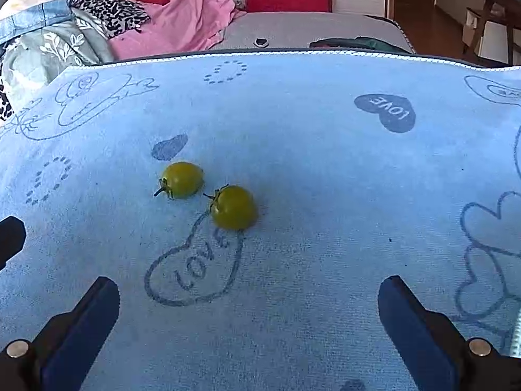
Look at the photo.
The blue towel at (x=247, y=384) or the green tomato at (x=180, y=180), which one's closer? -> blue towel
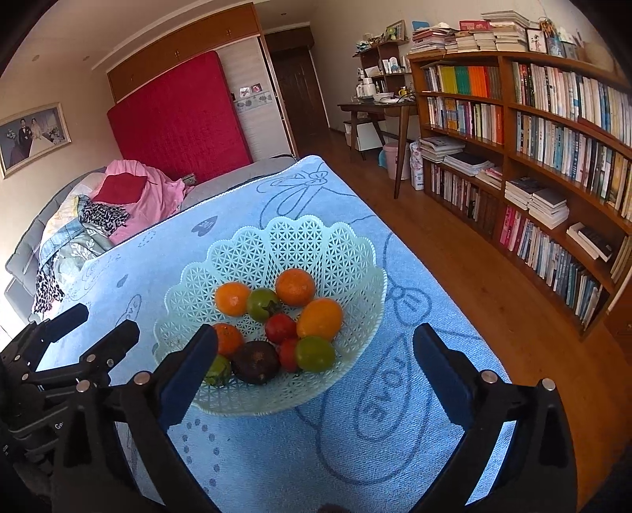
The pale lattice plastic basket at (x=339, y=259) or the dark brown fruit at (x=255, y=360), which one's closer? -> dark brown fruit
